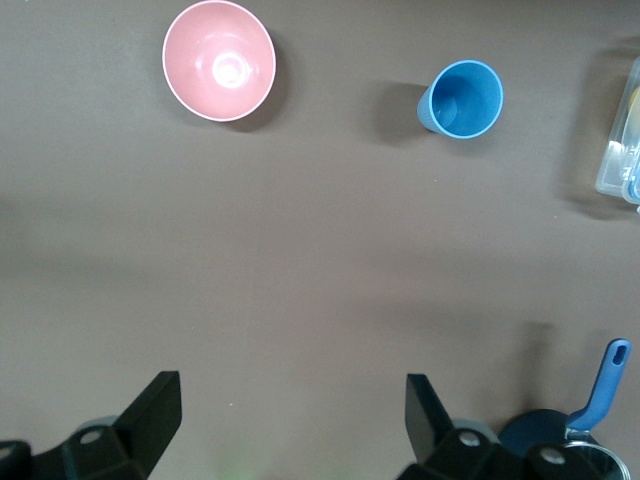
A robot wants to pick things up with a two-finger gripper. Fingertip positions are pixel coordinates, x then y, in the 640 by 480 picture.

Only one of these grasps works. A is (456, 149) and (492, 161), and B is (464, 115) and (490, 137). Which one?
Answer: B

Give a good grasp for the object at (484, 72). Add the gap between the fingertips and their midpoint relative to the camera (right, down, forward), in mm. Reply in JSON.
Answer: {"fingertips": [[469, 57], [485, 133]], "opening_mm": 89, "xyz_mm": [184, -172, 455]}

